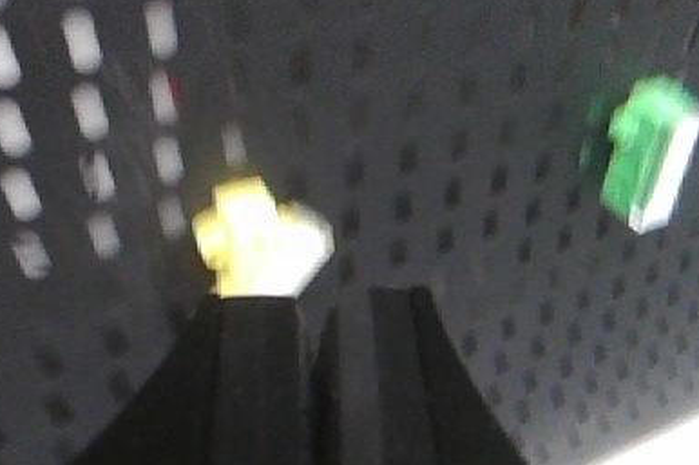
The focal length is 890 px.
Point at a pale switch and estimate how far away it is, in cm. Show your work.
Pixel: (259, 245)
Edges: (201, 209), (309, 282)
Apparent size = √((309 − 201)² + (282 − 209)²) = 130 px
Real size ≈ 3.1 cm
Distance = focal length × real size / apparent size = 890 × 3.1 / 130 = 21.2 cm
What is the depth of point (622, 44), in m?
0.25
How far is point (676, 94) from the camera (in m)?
0.27
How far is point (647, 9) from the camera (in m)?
0.24
